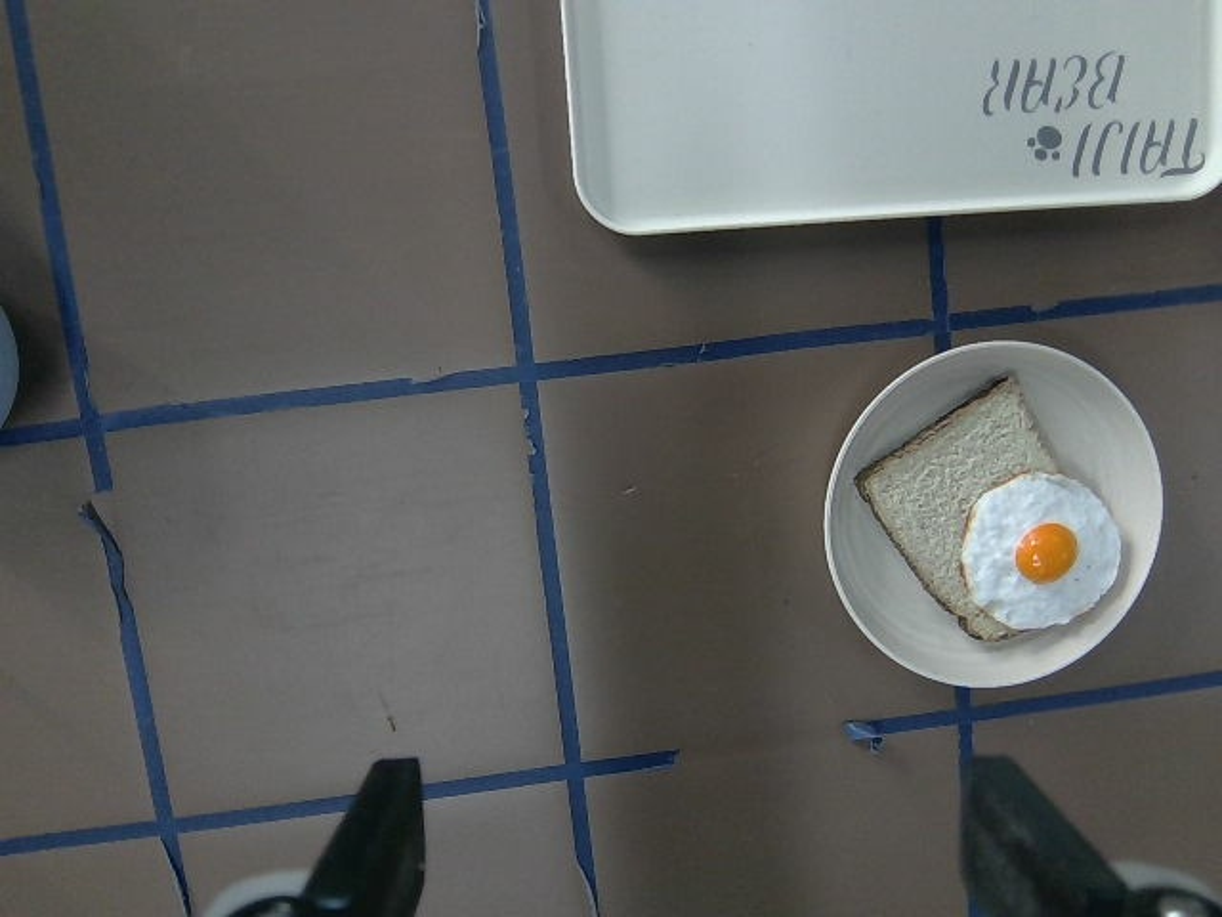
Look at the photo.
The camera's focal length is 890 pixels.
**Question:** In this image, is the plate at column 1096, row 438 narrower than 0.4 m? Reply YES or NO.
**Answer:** YES

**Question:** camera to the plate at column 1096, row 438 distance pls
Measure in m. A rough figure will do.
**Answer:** roughly 0.52 m

